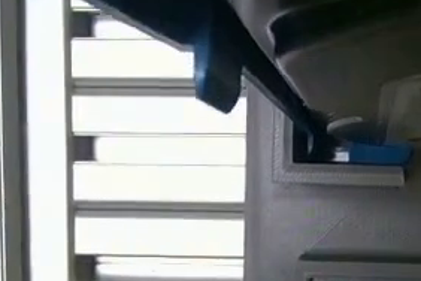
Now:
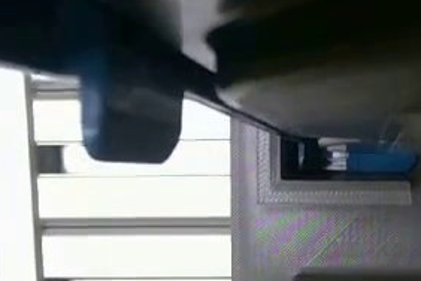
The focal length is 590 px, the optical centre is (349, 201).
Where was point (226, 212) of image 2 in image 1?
[240, 198]
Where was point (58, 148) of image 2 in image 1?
[91, 139]
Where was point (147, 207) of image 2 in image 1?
[169, 192]
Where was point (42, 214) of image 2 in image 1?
[76, 197]
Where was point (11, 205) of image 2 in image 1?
[48, 189]
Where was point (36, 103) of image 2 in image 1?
[74, 98]
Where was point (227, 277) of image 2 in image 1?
[239, 256]
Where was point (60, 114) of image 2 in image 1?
[94, 108]
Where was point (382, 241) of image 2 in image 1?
[379, 225]
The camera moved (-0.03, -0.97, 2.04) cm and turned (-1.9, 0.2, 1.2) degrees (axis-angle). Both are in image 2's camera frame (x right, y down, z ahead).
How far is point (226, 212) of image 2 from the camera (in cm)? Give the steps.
Same point in image 1: (240, 198)
Lens distortion: small
Without the rotation = (240, 198) rotated by (1.9, -0.2, -1.2) degrees = (238, 181)
Parallax in y = 181 - 212 = -31 px
Pixels from centre = 181 - 201 = -20 px
Depth = (focal length * move down - pixels from centre * move ahead) / parallax = (590 * (-0.97) - (-20) * 2.04) / (-31) = (-572.3 - (-40.8)) / (-31) = -531.5 / (-31) = 17.1 cm
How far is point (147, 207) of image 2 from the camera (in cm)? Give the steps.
Same point in image 1: (169, 192)
Lens distortion: small
Without the rotation = (169, 192) rotated by (1.9, -0.2, -1.2) degrees = (166, 176)
Parallax in y = 176 - 207 = -31 px
Pixels from centre = 176 - 201 = -25 px
Depth = (focal length * move down - pixels from centre * move ahead) / parallax = (590 * (-0.97) - (-25) * 2.04) / (-31) = (-572.3 - (-51)) / (-31) = -521.3 / (-31) = 16.8 cm
